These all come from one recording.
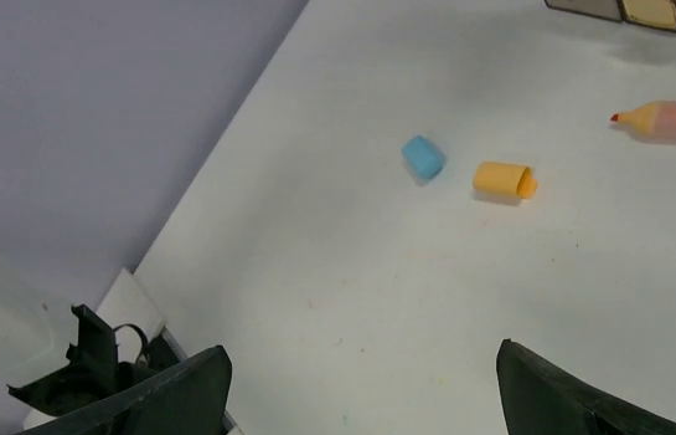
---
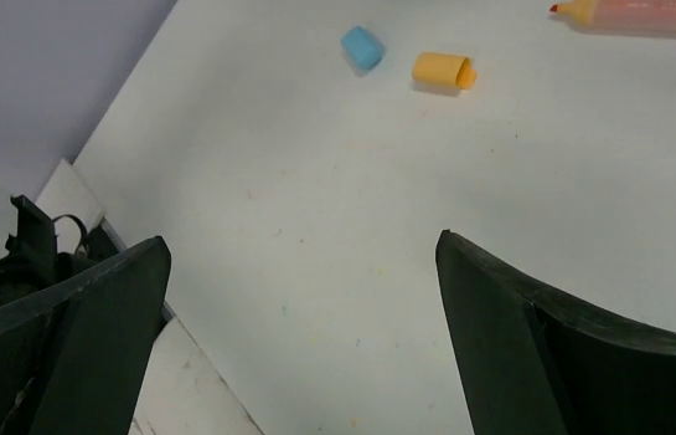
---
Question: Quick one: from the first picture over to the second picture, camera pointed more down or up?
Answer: down

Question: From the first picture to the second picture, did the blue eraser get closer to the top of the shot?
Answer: yes

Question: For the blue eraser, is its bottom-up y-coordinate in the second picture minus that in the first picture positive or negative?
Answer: positive

